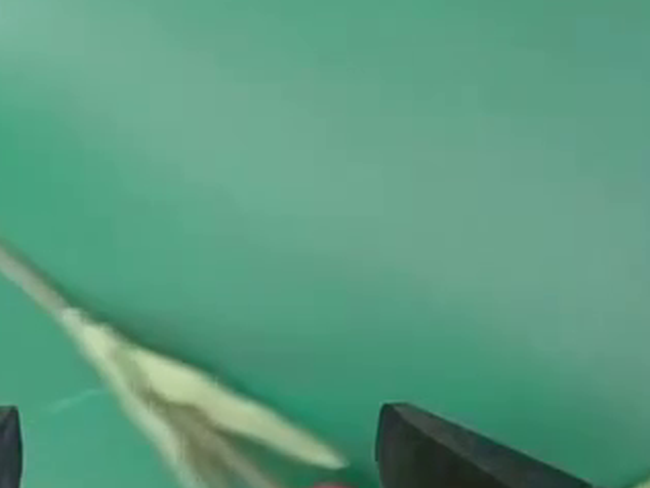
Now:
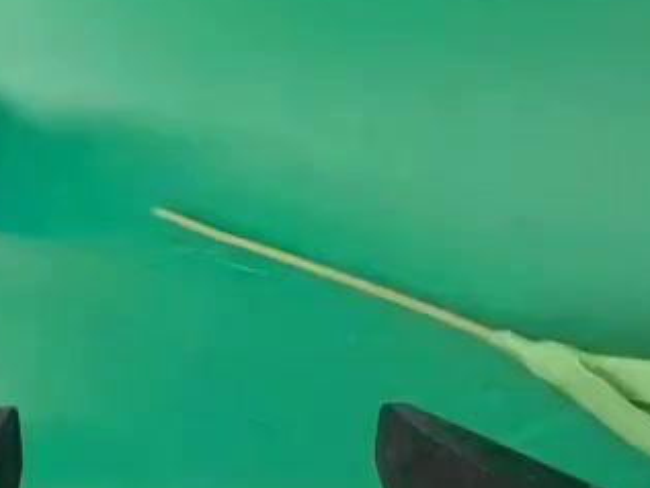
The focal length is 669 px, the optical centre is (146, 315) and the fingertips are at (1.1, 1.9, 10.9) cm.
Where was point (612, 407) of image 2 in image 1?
[128, 388]
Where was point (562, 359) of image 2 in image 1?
[106, 343]
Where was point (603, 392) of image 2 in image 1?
[125, 376]
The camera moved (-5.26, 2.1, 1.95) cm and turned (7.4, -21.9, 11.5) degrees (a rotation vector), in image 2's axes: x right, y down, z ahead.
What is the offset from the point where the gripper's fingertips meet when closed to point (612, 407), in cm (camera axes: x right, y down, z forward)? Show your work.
In image 1: (128, 388)
Lens distortion: small
With the camera's turn undone = (128, 388) rotated by (-7.4, 21.9, -11.5) degrees = (422, 461)
Parallax in x = 422 - 612 = -190 px
Pixels from centre = 422 - 146 = 276 px
Depth = (focal length × move right - pixels from centre × move ahead) / parallax = (669 × (-5.26) - 276 × 1.95) / (-190) = (-3518.94 - 538.2) / (-190) = -4057.14 / (-190) = 21.4 cm
Right of the camera ≈ 15.1 cm
Down from the camera ≈ 3.0 cm
Offset = (right, down, depth) - fingertips = (15.1, 3.0, 21.4) - (1.1, 1.9, 10.9) = (14.0, 1.1, 10.5) cm
Would closing now pinch that exact spot? no
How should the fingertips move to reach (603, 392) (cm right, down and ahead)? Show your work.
In image 1: (125, 376)
Lens distortion: small
With the camera's turn undone = (125, 376) rotated by (-7.4, 21.9, -11.5) degrees = (415, 448)
Parallax in x = 415 - 603 = -188 px
Pixels from centre = 415 - 146 = 269 px
Depth = (focal length × move right - pixels from centre × move ahead) / parallax = (669 × (-5.26) - 269 × 1.95) / (-188) = (-3518.94 - 524.55) / (-188) = -4043.49 / (-188) = 21.5 cm
Right of the camera ≈ 14.9 cm
Down from the camera ≈ 2.5 cm
Offset = (right, down, depth) - fingertips = (14.9, 2.5, 21.5) - (1.1, 1.9, 10.9) = (13.8, 0.6, 10.6) cm
Would closing now pinch that exact spot? no
